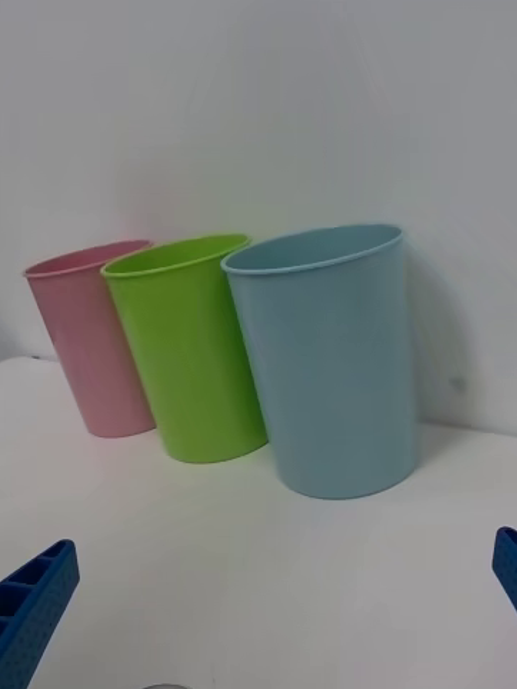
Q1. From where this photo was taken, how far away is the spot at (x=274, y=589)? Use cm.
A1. 41.8

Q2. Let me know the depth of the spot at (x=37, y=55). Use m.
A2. 0.779

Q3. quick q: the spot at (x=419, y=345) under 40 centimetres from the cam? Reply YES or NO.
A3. NO

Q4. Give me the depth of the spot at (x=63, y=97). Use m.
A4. 0.779

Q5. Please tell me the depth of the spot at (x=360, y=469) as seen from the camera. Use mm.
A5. 497

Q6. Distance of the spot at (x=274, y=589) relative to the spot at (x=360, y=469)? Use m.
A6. 0.135

